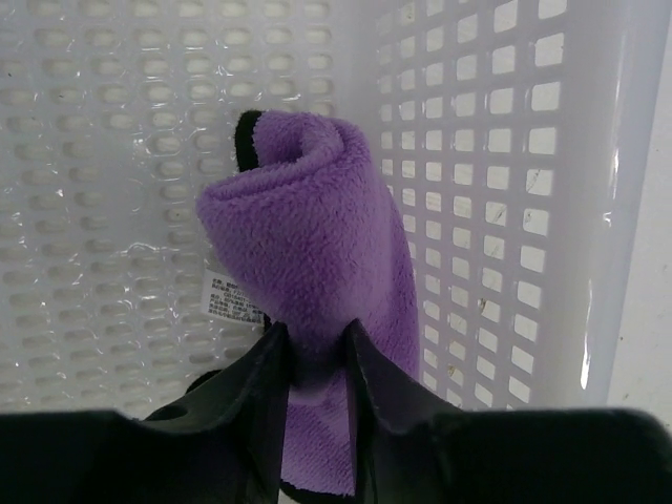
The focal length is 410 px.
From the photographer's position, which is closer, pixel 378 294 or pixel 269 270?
pixel 269 270

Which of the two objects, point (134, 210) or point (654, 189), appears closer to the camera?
point (134, 210)

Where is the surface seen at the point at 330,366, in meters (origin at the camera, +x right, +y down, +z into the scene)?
(-0.004, 0.037, 0.136)

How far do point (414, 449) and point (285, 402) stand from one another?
9.1 centimetres

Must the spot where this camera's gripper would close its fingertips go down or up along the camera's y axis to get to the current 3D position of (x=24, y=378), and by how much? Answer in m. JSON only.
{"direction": "down", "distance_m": 0.028}

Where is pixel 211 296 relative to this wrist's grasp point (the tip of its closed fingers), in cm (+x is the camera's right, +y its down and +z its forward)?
(-5.0, -0.6, 3.2)

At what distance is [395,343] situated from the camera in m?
0.154

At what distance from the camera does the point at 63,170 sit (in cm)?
15.5

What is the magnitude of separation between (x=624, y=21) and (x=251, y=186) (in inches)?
7.61

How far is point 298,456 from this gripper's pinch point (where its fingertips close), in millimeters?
51

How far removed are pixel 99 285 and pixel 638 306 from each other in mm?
291

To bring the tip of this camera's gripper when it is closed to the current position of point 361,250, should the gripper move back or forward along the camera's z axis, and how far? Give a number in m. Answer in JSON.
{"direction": "back", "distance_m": 0.022}

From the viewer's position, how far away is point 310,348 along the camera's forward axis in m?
0.130

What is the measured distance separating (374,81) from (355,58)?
1.2cm

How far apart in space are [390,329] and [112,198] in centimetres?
12.0

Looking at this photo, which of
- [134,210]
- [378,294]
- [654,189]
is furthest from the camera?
[654,189]

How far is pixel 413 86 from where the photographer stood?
147mm

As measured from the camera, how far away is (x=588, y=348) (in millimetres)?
236

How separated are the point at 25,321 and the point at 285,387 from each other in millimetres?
120

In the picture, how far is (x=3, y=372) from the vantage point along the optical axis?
17.1 cm

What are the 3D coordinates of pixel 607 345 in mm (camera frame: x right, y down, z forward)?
(160, 55, 245)

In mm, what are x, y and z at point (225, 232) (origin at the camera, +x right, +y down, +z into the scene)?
(-33, -6, 116)

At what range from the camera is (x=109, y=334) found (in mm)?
176

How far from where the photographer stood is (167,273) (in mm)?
174

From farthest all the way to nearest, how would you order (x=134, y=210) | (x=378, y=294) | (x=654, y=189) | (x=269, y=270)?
(x=654, y=189) → (x=134, y=210) → (x=378, y=294) → (x=269, y=270)

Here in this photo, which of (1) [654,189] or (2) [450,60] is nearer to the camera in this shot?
(2) [450,60]

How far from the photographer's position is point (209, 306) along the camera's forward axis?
181mm
